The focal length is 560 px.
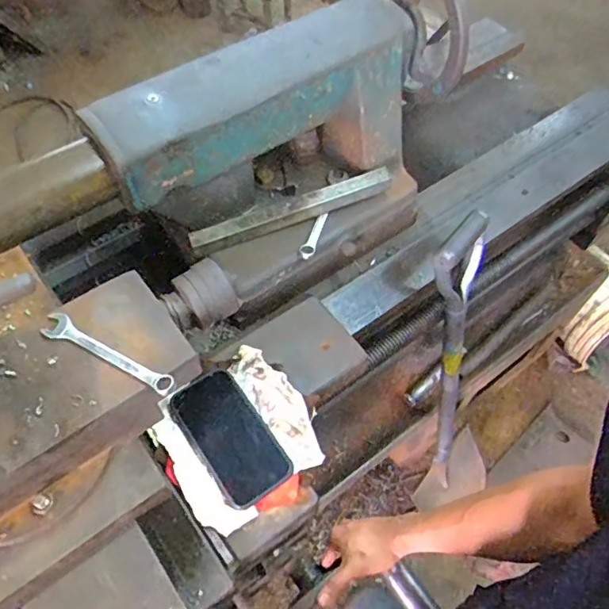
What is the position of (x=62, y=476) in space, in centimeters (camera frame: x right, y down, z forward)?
(-24.2, 17.2, 55.7)

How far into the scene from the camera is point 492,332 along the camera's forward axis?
1336 mm

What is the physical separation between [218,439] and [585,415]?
4.489 ft

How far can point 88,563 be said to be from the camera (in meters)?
0.56

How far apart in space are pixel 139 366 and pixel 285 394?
19.9cm

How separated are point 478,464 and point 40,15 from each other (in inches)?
98.74

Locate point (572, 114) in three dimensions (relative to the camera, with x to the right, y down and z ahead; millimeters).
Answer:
(545, -387, 1138)

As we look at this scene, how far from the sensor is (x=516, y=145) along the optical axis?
3.518 ft

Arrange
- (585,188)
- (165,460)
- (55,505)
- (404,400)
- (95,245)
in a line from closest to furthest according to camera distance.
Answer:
(55,505)
(165,460)
(95,245)
(585,188)
(404,400)

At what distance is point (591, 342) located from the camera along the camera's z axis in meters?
1.57

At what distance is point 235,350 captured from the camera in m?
0.72

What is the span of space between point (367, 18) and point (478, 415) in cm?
120.3

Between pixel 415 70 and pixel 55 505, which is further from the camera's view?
pixel 415 70

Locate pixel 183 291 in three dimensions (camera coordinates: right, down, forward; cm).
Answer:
(-13.0, -1.4, 59.9)

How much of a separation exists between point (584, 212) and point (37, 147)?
1.86 m

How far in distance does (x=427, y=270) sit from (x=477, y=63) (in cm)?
63.7

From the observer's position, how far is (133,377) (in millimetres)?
547

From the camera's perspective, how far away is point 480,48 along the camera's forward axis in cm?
119.6

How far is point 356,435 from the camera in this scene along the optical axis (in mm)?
1205

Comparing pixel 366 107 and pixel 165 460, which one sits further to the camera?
pixel 366 107

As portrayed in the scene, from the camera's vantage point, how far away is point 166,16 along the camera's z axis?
98.81 inches

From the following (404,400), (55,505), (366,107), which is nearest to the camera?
(55,505)

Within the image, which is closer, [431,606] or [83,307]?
[83,307]
